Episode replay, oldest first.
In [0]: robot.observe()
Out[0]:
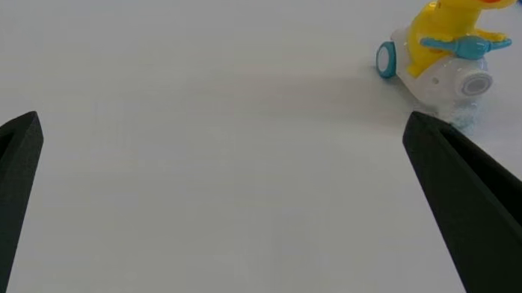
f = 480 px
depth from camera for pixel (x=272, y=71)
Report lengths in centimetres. Somewhere near 35.7 centimeters.
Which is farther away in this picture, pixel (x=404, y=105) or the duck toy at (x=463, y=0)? Pixel (x=404, y=105), I'd say.
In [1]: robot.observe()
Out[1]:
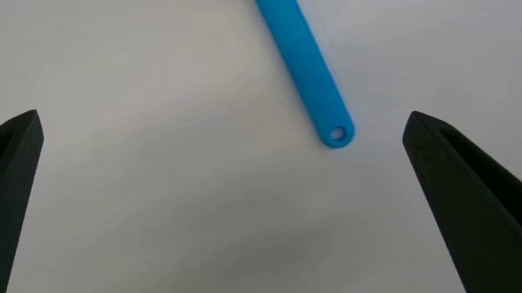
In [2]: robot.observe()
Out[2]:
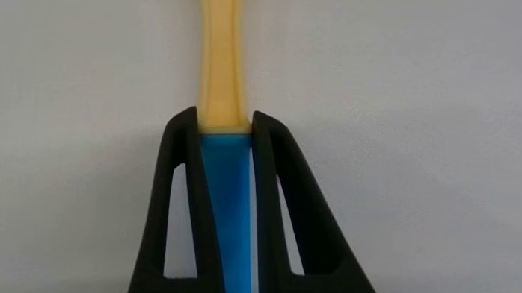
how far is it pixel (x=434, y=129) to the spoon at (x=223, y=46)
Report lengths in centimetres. Roughly 7.0 centimeters in a straight line.
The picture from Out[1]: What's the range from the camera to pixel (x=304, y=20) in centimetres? 19.3 centimeters or so.
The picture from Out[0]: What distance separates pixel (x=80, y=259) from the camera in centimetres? It's about 21.8 centimeters away.
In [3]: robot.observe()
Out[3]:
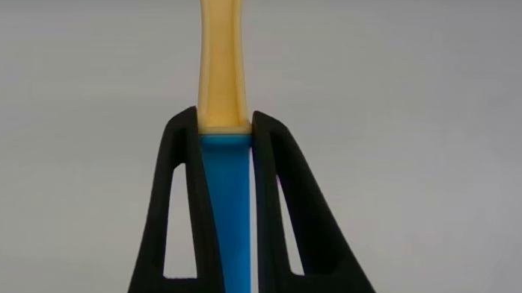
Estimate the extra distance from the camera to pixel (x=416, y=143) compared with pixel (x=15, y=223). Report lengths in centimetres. Pixel (x=416, y=143) is farther by 6.2 centimeters.
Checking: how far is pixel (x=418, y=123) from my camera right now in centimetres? Maybe 38.0 centimeters.
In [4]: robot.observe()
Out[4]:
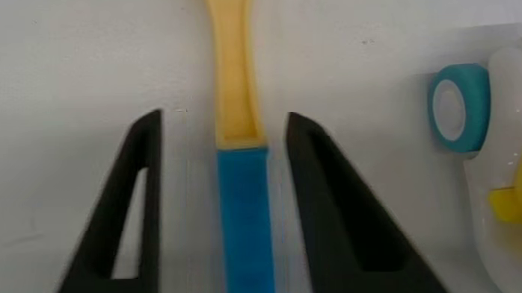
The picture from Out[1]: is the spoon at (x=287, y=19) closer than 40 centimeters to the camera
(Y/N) Y
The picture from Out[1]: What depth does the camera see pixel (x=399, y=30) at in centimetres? I'd estimate 20.2 centimeters.
